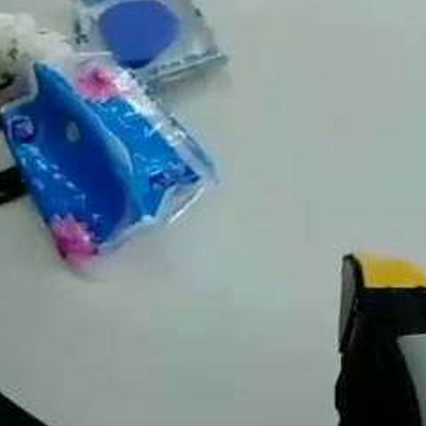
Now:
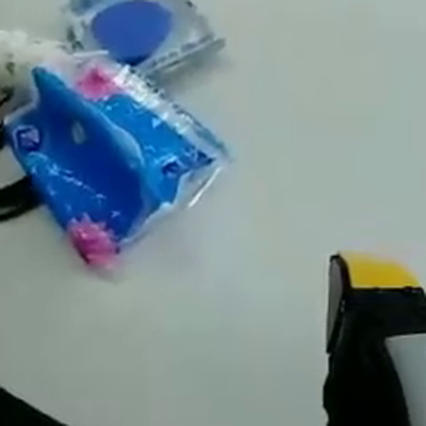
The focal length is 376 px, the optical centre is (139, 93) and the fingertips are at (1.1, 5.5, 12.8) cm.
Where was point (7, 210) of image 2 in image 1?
out of view
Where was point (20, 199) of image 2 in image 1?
[8, 187]
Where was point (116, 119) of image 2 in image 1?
[110, 124]
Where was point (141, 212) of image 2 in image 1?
[123, 219]
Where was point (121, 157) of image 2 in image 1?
[111, 163]
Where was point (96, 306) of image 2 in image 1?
[77, 303]
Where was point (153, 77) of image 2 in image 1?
[152, 84]
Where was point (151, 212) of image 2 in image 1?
[133, 222]
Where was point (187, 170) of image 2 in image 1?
[173, 183]
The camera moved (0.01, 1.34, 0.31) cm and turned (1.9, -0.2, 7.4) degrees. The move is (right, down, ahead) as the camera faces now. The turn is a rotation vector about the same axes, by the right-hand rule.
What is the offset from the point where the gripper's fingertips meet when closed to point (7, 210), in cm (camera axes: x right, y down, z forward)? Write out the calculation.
Match in image 1: out of view, so can't triangulate
Depth by eye ≈ 26.3 cm
Right of the camera ≈ -10.0 cm
Down from the camera ≈ 8.9 cm
Offset = (right, down, depth) - fingertips = (-10.0, 8.9, 26.3) - (1.1, 5.5, 12.8) = (-11.1, 3.4, 13.5) cm
If I closed now, would that point be between the fingertips? no
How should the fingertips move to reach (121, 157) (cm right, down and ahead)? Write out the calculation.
Match in image 1: (111, 163)
Lens distortion: small
Without the rotation = (111, 163) rotated by (-1.9, 0.2, -7.4) degrees = (122, 179)
Parallax in y = 179 - 157 = 22 px
Pixels from centre = 179 - 93 = 86 px
Depth = (focal length · move down - pixels from centre · move ahead) / parallax = (376 · 1.34 - 86 · 0.31) / 22 = (503.84 - 26.66) / 22 = 477.18 / 22 = 21.7 cm
Right of the camera = (x - centre x) · depth / focal length = (121 - 139) · 21.7 / 376 = -1.0 cm
Down from the camera = (y - centre y) · depth / focal length = (157 - 93) · 21.7 / 376 = 3.7 cm
Offset = (right, down, depth) - fingertips = (-1.0, 3.7, 21.7) - (1.1, 5.5, 12.8) = (-2.1, -1.8, 8.9) cm
If I closed now, would that point be between the fingertips? no
